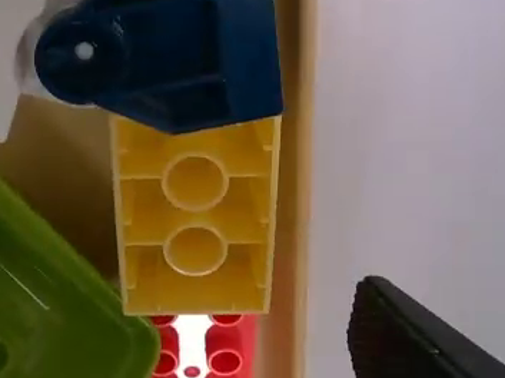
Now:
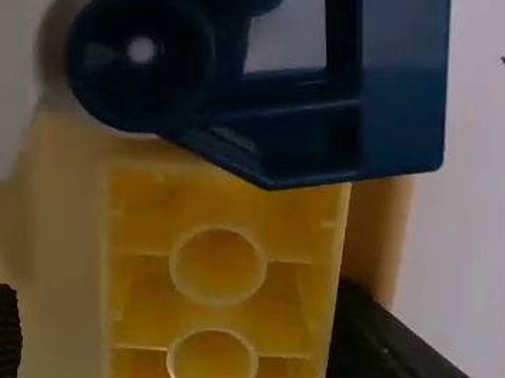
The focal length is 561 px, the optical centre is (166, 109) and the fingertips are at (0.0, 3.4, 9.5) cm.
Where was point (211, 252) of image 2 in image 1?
[190, 173]
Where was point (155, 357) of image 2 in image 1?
[155, 249]
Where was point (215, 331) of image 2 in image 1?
[196, 228]
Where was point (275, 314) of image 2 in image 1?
[236, 213]
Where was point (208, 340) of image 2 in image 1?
[191, 234]
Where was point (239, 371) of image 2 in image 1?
[214, 255]
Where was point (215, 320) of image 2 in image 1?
[195, 220]
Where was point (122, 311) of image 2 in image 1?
[131, 218]
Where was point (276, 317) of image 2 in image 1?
[237, 215]
